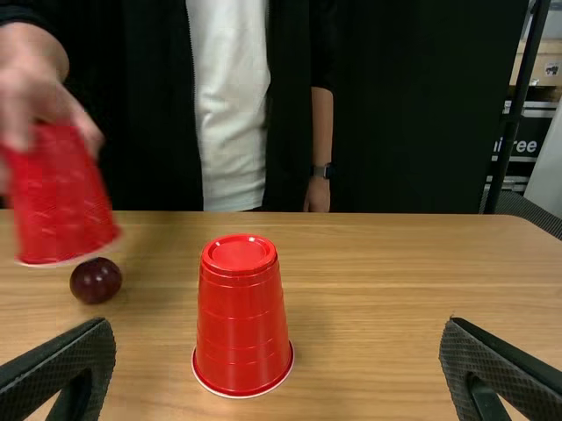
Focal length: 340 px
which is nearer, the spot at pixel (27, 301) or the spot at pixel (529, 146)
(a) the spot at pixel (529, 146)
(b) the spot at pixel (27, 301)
b

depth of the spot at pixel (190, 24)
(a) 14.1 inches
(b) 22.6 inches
b

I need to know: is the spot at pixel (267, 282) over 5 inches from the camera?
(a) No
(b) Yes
b

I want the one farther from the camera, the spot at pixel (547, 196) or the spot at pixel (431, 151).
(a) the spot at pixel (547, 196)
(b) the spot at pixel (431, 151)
a

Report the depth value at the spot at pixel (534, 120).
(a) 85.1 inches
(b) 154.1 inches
a

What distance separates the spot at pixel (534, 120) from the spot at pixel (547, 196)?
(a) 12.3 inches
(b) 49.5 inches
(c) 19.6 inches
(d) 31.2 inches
c

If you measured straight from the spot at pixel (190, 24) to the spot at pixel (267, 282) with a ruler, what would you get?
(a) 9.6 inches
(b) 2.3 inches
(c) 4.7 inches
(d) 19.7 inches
d

